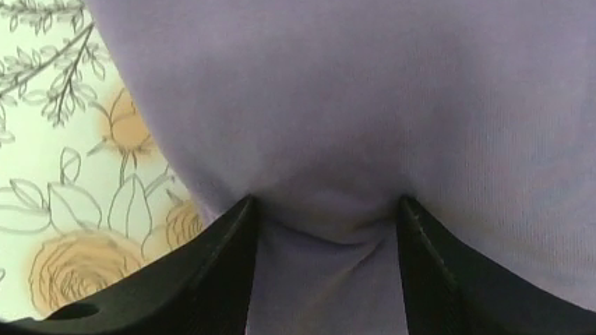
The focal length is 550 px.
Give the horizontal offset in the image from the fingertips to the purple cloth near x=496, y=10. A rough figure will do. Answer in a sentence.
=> Laterally, the purple cloth near x=496, y=10 lies away from the gripper tips by 4 cm to the right.
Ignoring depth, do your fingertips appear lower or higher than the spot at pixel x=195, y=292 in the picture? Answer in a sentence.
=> The fingertips are higher in the picture.
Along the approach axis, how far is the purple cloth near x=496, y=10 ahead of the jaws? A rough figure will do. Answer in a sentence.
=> The remaining forward travel before the fingers are even with the purple cloth near x=496, y=10 is 3 cm.
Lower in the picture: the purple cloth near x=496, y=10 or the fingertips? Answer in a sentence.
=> The fingertips are lower in the picture.
